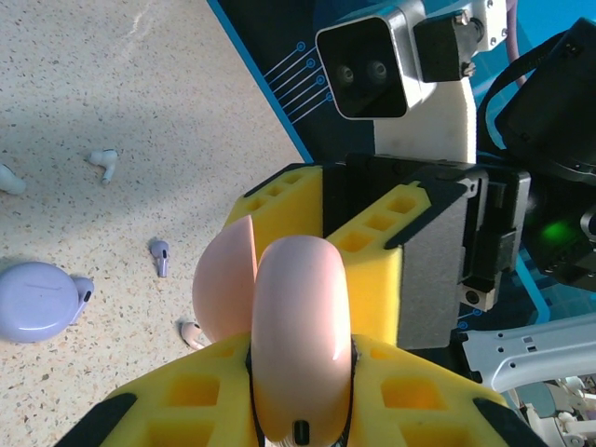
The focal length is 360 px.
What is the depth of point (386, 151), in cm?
18.0
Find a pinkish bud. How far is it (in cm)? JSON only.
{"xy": [191, 331], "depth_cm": 30.5}
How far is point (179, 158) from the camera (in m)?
0.404
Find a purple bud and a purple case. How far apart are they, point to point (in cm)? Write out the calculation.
Purple bud: at (160, 258), depth ≈ 31.3 cm
Purple case: at (37, 300), depth ≈ 21.3 cm
Gap across the image ≈ 3.9 cm
Depth gap = 31.3 - 21.3 = 10.0 cm
Total distance = sqrt(gap across the image^2 + depth gap^2) = sqrt(3.9^2 + 10.0^2) = 10.7 cm
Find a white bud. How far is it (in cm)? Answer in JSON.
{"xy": [105, 165], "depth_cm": 31.3}
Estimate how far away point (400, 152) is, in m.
0.176
